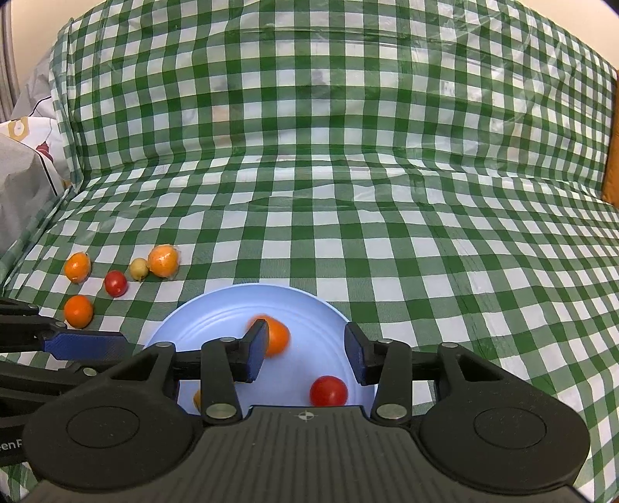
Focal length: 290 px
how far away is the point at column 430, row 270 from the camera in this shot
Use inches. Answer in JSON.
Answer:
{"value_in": 12.8}
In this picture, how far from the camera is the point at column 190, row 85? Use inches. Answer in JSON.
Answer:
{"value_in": 17.1}
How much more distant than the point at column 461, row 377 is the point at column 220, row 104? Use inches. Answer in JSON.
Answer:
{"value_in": 15.7}
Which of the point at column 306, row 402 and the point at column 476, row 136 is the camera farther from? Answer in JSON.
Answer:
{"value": "point at column 476, row 136"}
